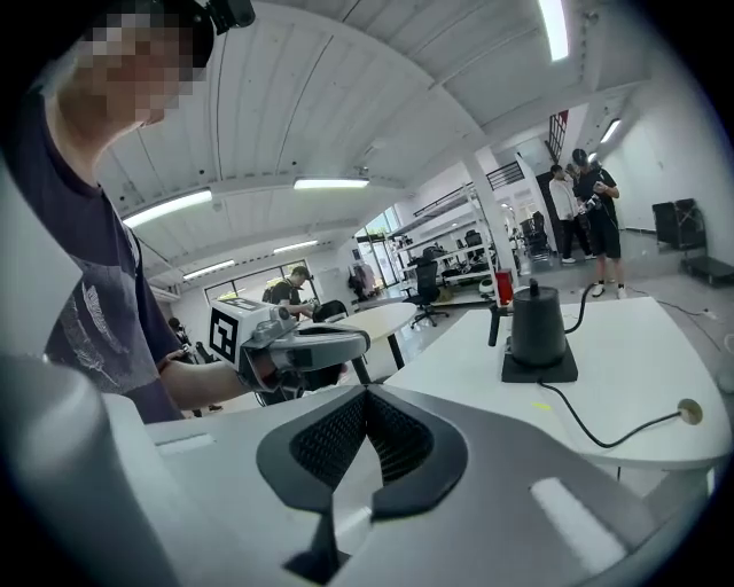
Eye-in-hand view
What is the distance between the point at column 287, row 384 and the point at column 469, row 149, measured point to point?
[A] 591 cm
[B] 150 cm
[C] 237 cm
[D] 374 cm
D
Farther one, the point at column 352, row 243 or the point at column 476, row 391?
[A] the point at column 352, row 243
[B] the point at column 476, row 391
A
I'm trying to tell which is farther from the camera, the point at column 287, row 384 or the point at column 469, row 149.
[A] the point at column 469, row 149
[B] the point at column 287, row 384
A
What's the camera depth reading for the point at column 395, row 314?
[A] 132 cm
[B] 206 cm
A
Give me the depth of the point at column 494, row 405.
[A] 27 cm
[B] 106 cm
[C] 53 cm
A
please estimate depth for the point at column 286, row 233
[A] 182 cm
[B] 363 cm
B
Give an estimate of the distance between the point at column 352, row 243 and the point at column 286, row 233.
[A] 210 cm
[B] 320 cm
A
